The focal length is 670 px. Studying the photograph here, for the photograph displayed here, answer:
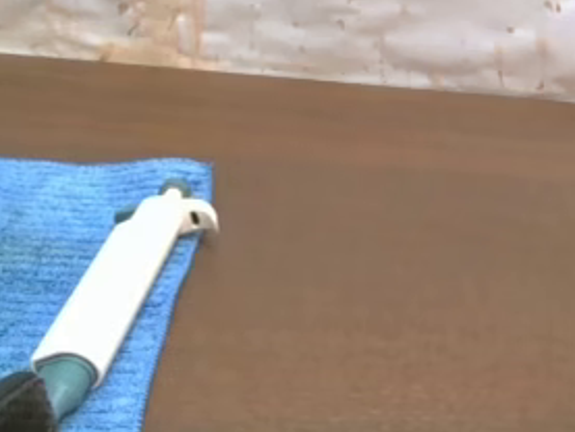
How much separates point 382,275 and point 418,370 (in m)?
0.07

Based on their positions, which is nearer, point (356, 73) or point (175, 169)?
point (175, 169)

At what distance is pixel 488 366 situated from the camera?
0.34m

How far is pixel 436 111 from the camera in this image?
575 millimetres

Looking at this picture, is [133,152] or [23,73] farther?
[23,73]

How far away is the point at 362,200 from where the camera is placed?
454 millimetres

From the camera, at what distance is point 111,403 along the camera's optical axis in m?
0.30

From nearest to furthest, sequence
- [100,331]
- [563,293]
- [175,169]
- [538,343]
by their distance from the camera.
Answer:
[100,331] < [538,343] < [563,293] < [175,169]

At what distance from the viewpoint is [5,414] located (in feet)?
0.31

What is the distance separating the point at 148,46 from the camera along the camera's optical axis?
1.999ft

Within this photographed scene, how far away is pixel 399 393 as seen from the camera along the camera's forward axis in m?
0.32

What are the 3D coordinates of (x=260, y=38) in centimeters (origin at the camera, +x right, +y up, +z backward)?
(-2.3, 15.9, -60.1)

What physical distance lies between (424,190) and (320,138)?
0.320ft

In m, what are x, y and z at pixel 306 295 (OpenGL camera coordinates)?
(0.011, -0.043, -0.372)

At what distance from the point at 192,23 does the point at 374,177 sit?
236mm

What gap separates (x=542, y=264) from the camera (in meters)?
0.41

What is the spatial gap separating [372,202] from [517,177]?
123mm

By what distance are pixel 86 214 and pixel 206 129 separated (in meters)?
0.14

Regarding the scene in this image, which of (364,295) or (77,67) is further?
(77,67)

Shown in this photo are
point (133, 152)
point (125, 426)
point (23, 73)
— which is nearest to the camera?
point (125, 426)

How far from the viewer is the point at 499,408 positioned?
31.5 cm

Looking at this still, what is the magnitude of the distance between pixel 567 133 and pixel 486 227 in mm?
182

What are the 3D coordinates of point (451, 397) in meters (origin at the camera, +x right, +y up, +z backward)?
(0.078, -0.086, -0.318)
